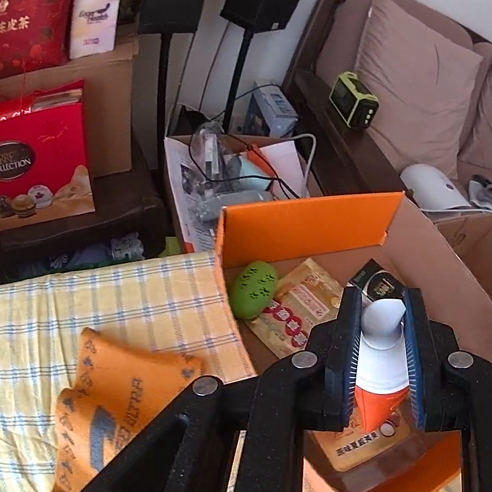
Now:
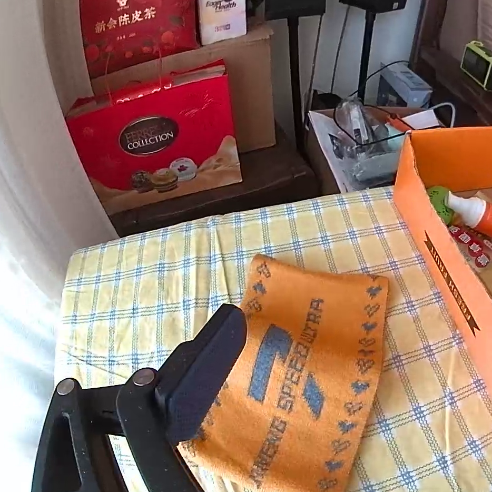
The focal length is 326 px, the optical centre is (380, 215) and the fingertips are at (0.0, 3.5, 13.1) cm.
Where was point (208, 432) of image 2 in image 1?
out of view
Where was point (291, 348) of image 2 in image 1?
[115, 431]
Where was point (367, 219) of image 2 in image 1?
[188, 290]
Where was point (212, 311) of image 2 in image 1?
[54, 381]
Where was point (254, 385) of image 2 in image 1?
[93, 459]
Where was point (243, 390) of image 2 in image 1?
[87, 462]
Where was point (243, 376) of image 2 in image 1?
[84, 451]
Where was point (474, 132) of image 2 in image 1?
[303, 203]
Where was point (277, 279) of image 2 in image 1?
[102, 356]
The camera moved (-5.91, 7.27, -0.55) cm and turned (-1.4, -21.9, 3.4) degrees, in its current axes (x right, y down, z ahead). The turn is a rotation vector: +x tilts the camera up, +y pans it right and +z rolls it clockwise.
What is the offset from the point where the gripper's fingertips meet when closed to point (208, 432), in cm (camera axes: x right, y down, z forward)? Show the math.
Match in image 1: out of view, so can't triangulate
Depth by eye ≈ 16.7 cm
Right of the camera ≈ -12.1 cm
Down from the camera ≈ 15.3 cm
From the fingertips = (right, down, depth) − fingertips = (-12.1, 15.3, 16.7) − (0.0, 3.5, 13.1) = (-12.1, 11.8, 3.6) cm
Between the fingers? no
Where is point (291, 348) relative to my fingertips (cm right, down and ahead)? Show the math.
Match in image 1: (115, 431)
Lens distortion: too large to triangulate
Depth by eye ≈ 20.9 cm
Right of the camera ≈ -6.2 cm
Down from the camera ≈ 9.4 cm
From the fingertips = (right, down, depth) − fingertips = (-6.2, 9.4, 20.9) − (0.0, 3.5, 13.1) = (-6.2, 5.9, 7.8) cm
Between the fingers? no
